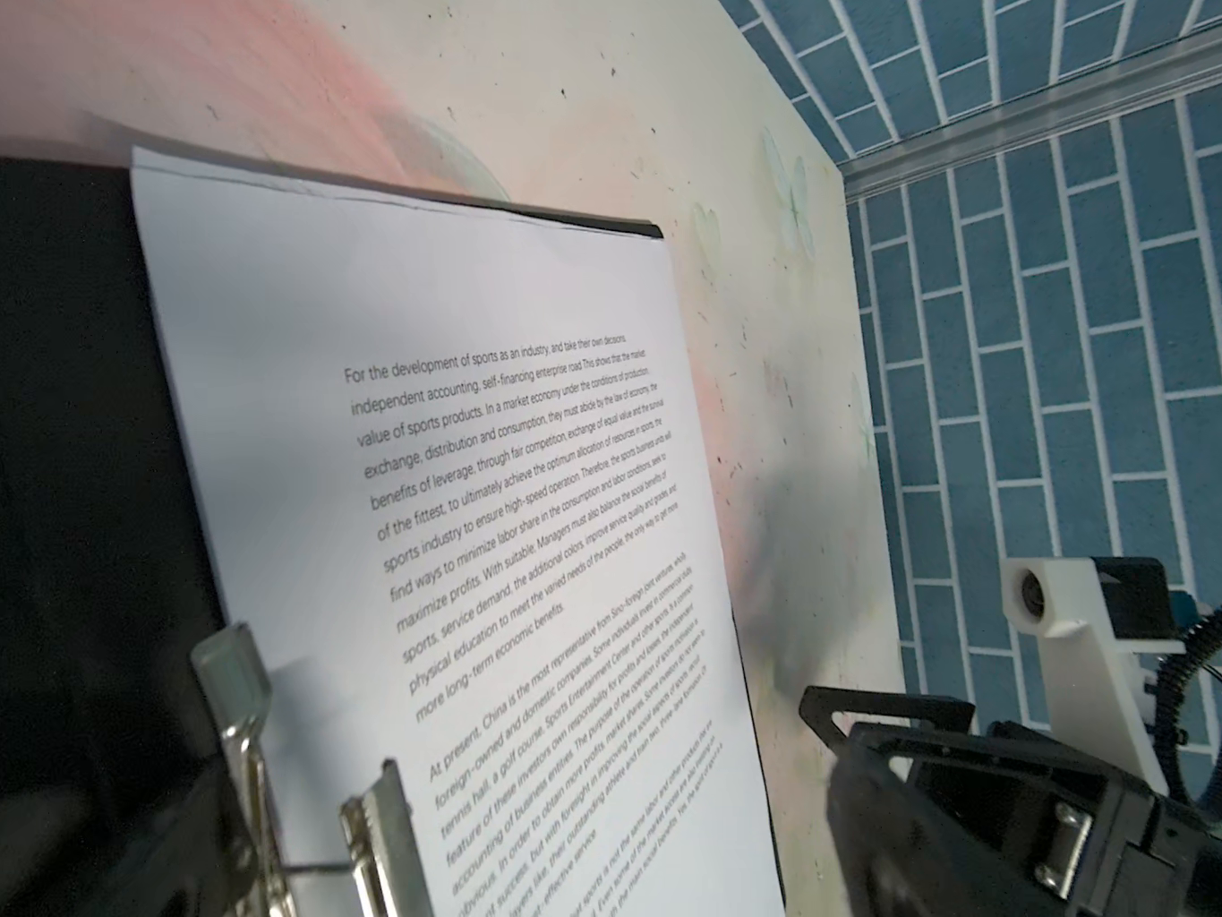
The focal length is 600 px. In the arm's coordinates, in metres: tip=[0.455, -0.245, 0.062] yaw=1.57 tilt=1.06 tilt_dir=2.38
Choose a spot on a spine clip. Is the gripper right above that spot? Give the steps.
Spine clip: pixel (249, 735)
Where the gripper would land: (352, 728)
Offset right in the picture ≈ -0.024 m
Offset up in the picture ≈ 0.003 m
Picture right, in the arm's axes = (cos(yaw), sin(yaw)) = (cos(1.57), sin(1.57)) = (0.001, 1.000)
Picture up, in the arm's axes = (-sin(yaw), cos(yaw)) = (-1.000, 0.001)
Move = offset right * picture right + offset up * picture up = -0.024 * (0.001, 1.000) + 0.003 * (-1.000, 0.001) = (-0.003, -0.024) m
Goal = tip + move = (0.455, -0.245) + (-0.003, -0.024) = (0.452, -0.269) m
Length of the move = sqrt((-0.003)^2 + (-0.024)^2) = 0.024 m
Lined up (within 0.02 m)? 0.024 >= 0.02, so no
